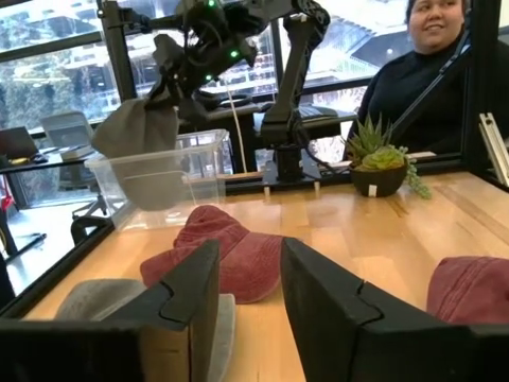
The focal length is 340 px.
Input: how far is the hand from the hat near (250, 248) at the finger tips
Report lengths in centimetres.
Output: 33.1
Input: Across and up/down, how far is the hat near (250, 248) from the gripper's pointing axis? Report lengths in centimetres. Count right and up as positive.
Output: (2.6, -15.8)
